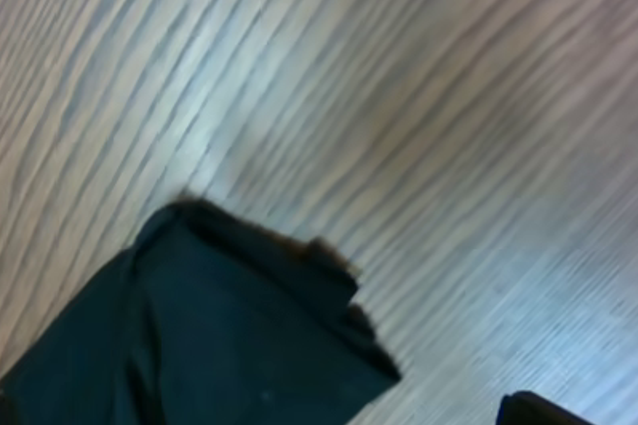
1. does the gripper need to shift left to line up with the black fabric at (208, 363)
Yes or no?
Yes.
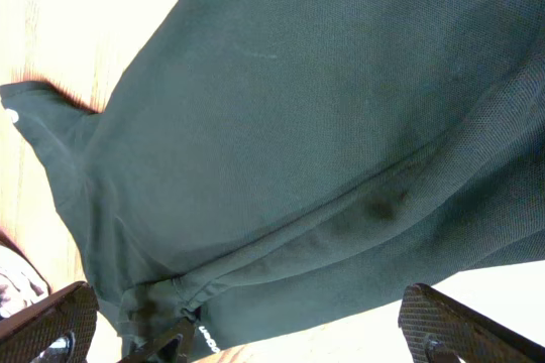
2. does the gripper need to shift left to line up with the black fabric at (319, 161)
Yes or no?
No.
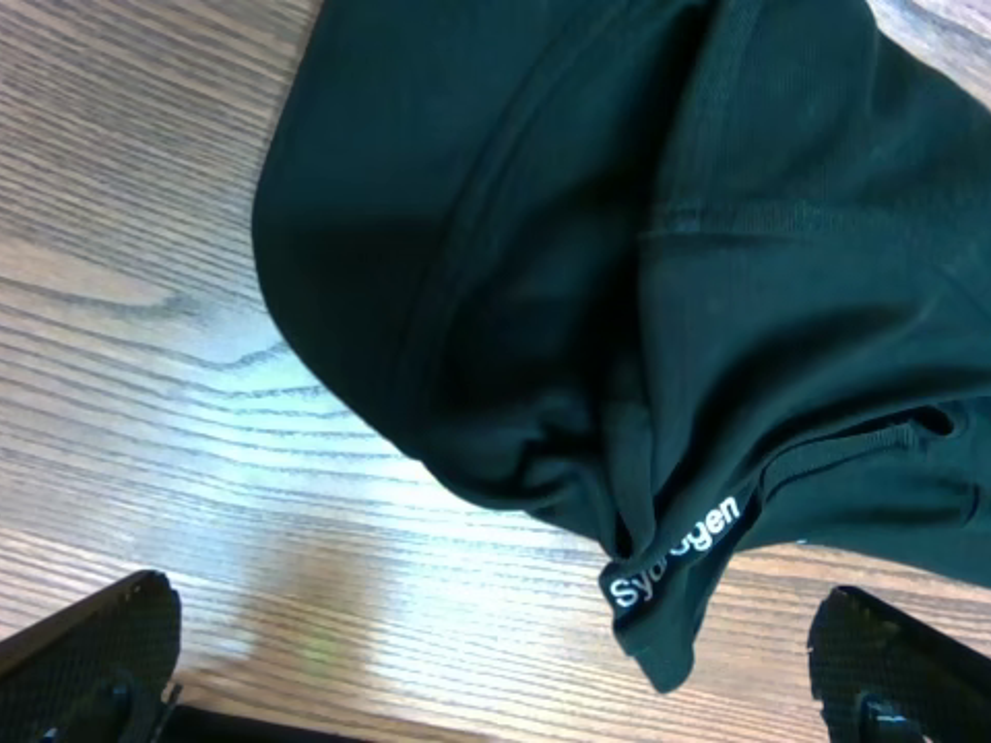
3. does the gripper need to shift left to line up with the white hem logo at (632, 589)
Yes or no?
No.
